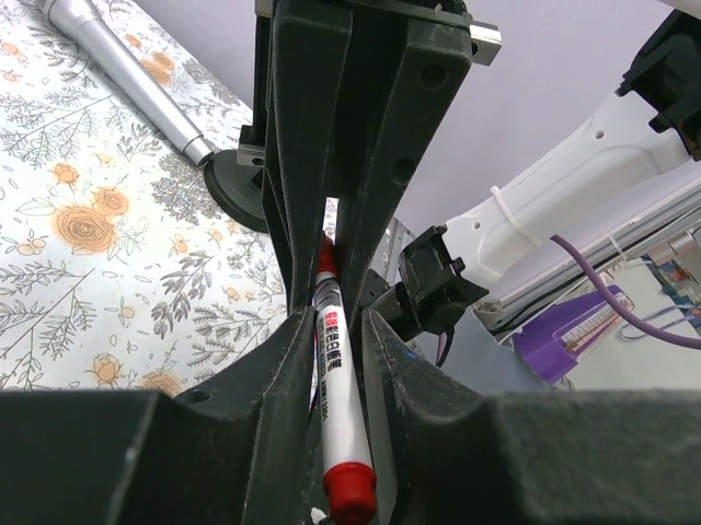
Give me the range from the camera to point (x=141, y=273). Approx. 34.0 centimetres
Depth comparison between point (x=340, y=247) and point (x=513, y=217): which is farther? Point (x=513, y=217)
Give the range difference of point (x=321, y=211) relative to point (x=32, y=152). Approx. -18.4 centimetres
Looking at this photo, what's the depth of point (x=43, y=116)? Approx. 36.3 centimetres
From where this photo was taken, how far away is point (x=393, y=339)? Approx. 11.1 centimetres
